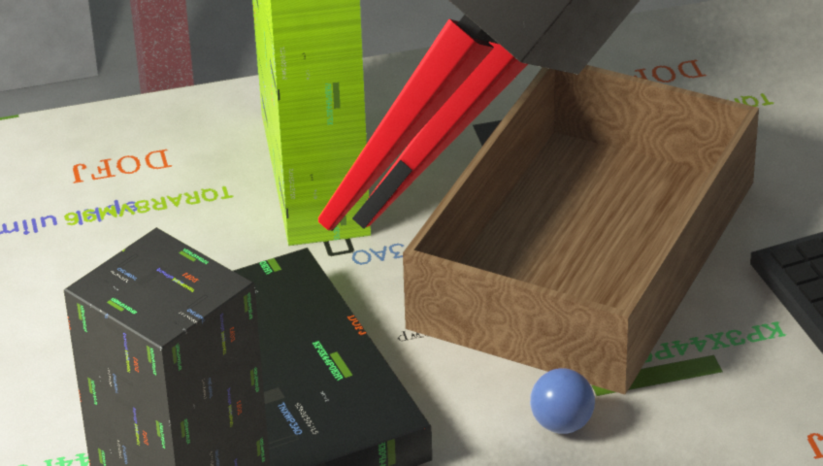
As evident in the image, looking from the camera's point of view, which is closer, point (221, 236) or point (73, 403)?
point (73, 403)

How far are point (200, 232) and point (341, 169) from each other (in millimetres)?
116

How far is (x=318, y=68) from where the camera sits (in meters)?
1.595

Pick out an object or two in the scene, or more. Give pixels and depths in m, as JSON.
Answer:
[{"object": "ball", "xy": [562, 401], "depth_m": 1.508}]

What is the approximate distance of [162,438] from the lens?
4.303 ft

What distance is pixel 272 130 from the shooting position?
170.0 cm

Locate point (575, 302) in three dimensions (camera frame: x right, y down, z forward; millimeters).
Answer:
(101, 43, 1532)

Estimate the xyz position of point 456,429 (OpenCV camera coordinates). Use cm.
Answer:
(2.8, 12.1, 153.9)

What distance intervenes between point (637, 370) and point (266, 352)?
234 millimetres

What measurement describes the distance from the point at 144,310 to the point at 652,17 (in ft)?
2.316

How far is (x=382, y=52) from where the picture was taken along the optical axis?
334.4cm

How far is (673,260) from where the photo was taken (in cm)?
158.1

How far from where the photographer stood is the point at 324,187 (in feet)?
5.433

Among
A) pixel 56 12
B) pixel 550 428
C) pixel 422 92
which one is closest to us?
pixel 422 92

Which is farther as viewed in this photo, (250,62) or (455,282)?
(250,62)

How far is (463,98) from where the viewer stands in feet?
3.634

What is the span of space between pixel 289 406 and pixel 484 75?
45.8cm

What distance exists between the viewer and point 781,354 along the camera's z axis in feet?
5.200
